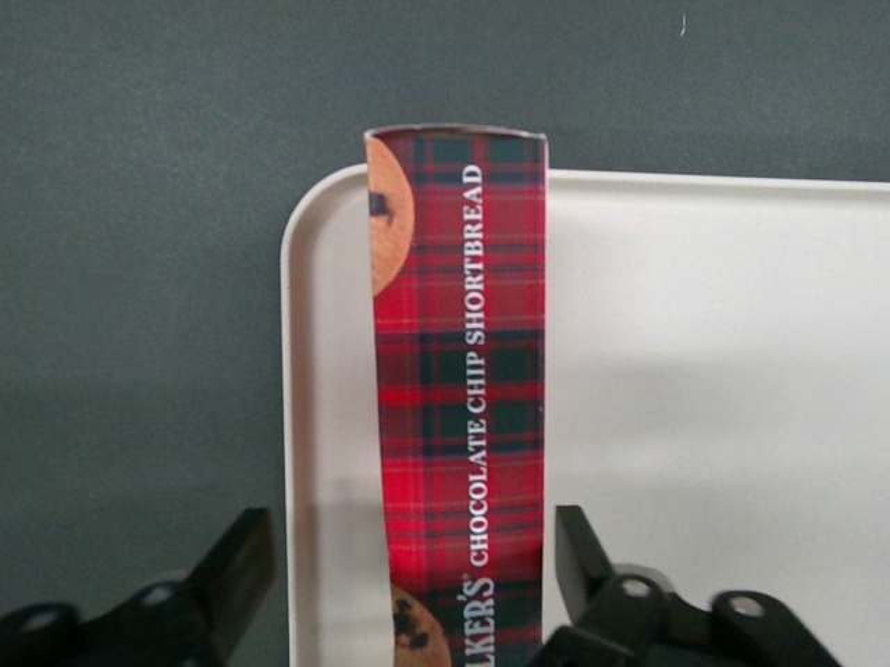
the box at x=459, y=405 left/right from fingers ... Right 1.4 centimetres.
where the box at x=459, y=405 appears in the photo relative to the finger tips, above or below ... Above.
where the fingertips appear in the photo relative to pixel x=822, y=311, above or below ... Below.
